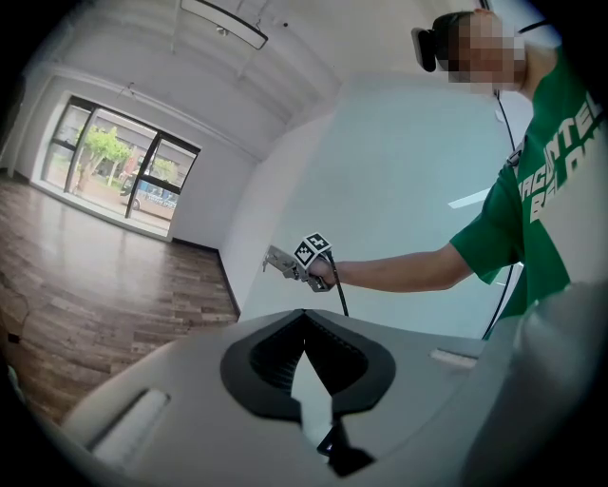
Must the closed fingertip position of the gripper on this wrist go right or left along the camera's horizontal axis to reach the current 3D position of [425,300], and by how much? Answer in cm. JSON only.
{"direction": "right", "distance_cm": 39.7}

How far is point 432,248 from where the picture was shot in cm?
39.3

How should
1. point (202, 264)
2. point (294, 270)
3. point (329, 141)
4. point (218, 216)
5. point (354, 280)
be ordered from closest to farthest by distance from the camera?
point (354, 280) → point (294, 270) → point (329, 141) → point (202, 264) → point (218, 216)

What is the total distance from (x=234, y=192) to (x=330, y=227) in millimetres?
2499

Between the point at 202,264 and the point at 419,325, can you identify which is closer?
the point at 419,325

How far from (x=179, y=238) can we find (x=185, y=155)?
1.59 m

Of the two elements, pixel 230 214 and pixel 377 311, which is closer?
pixel 377 311

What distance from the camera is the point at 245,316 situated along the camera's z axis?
1.17 m

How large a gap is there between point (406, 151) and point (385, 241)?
460 millimetres

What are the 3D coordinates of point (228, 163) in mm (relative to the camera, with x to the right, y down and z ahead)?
(-1403, -1458, 2313)

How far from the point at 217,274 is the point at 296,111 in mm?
3372

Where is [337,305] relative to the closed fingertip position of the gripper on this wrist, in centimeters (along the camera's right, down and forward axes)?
(14.4, 23.5, 48.8)

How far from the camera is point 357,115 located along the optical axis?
0.86 metres

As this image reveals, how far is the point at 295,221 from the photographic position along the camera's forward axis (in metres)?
1.00

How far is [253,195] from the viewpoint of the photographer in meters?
2.15

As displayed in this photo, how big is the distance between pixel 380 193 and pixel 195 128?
3097 mm

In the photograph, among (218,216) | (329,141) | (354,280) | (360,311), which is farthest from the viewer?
(218,216)

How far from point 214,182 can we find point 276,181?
153.2 cm

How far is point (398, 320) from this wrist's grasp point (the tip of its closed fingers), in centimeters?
50.0

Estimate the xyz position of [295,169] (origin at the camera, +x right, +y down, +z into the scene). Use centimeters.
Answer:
(-8.1, -74.6, 141.0)

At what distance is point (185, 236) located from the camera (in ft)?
7.66

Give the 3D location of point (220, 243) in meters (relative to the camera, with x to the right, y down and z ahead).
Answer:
(-1.729, 0.041, 2.760)

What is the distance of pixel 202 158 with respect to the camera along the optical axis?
2055 mm

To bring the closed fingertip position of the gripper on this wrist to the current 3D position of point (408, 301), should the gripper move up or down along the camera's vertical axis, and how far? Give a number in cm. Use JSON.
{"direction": "down", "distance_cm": 15.4}

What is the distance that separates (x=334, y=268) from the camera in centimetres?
34.7

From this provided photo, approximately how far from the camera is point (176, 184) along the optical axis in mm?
2111

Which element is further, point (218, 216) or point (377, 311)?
point (218, 216)
